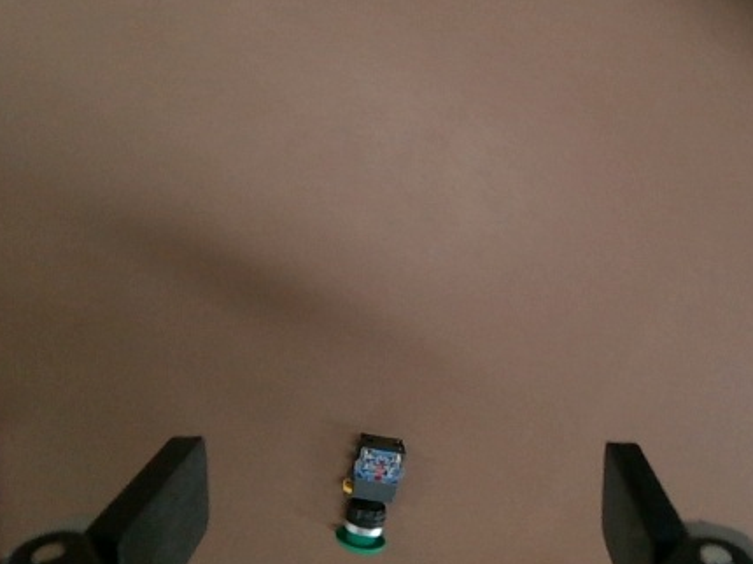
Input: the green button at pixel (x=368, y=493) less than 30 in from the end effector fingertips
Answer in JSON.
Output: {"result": true}
